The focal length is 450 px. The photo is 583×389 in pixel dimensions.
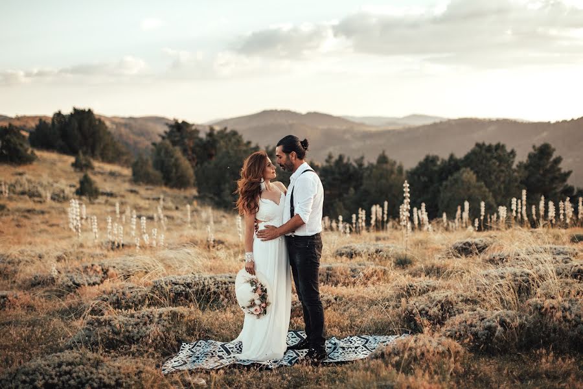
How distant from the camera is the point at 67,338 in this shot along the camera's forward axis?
20.1 ft

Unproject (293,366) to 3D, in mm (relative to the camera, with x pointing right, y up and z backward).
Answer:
(25, -1911, -4988)

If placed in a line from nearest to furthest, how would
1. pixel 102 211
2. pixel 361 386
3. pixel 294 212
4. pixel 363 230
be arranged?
pixel 361 386 → pixel 294 212 → pixel 363 230 → pixel 102 211

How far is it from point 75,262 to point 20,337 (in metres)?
4.30

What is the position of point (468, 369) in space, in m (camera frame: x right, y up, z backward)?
(1.77, -1.75, -4.49)

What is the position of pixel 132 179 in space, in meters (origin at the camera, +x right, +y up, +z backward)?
(-13.94, 1.28, -39.34)

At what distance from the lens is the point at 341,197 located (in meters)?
40.3

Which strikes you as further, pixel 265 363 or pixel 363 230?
pixel 363 230

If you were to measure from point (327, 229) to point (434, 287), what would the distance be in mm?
8542

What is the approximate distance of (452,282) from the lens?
7152mm

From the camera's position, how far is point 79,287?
28.2 ft

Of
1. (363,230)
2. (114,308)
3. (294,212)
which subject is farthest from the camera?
(363,230)

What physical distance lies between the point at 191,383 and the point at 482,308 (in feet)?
12.2

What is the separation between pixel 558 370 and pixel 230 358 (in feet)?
11.3

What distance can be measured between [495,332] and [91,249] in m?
10.4

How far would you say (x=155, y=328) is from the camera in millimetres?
5941

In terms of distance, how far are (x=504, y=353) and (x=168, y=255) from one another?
7.18 metres

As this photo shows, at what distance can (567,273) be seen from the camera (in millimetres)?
6730

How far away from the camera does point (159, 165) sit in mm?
41969

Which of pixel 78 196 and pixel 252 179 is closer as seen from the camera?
pixel 252 179

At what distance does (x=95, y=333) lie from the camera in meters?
5.95

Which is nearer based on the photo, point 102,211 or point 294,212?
point 294,212

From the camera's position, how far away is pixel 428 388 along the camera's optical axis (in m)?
3.85
